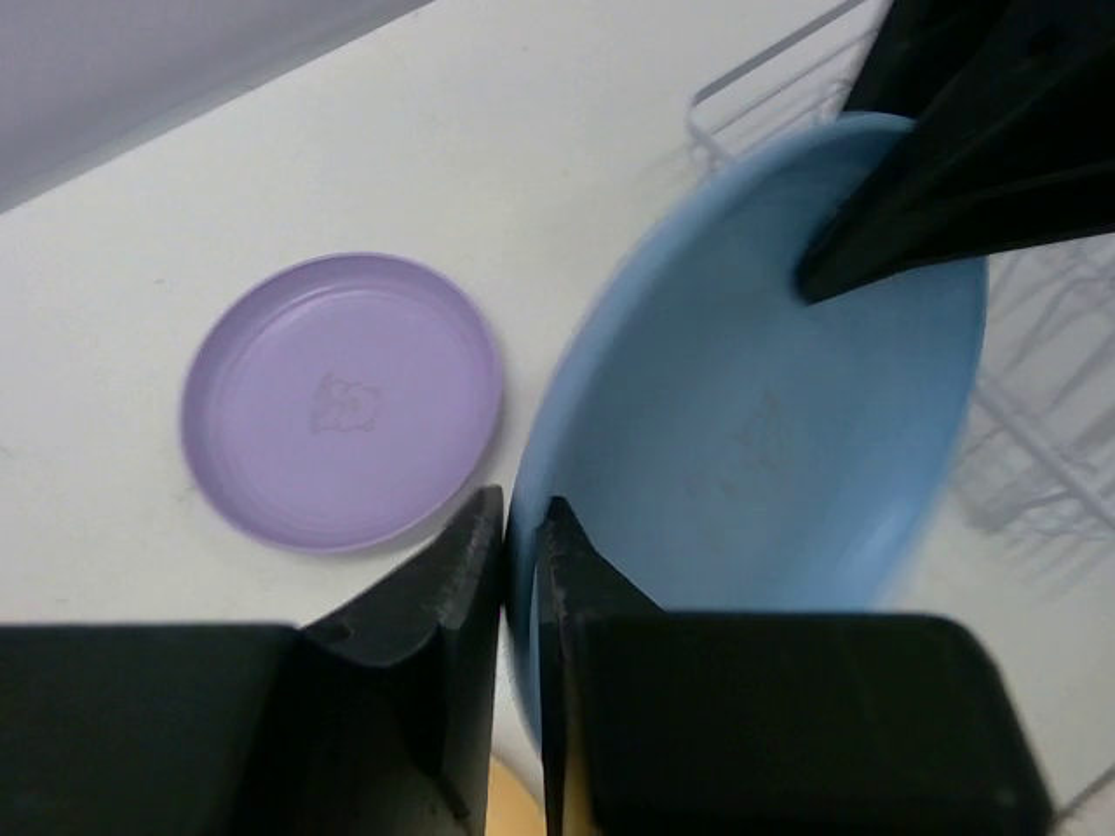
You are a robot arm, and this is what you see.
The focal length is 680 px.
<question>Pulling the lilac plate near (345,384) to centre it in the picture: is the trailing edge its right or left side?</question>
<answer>Left</answer>
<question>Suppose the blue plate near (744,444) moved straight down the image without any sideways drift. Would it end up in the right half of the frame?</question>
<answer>Yes</answer>
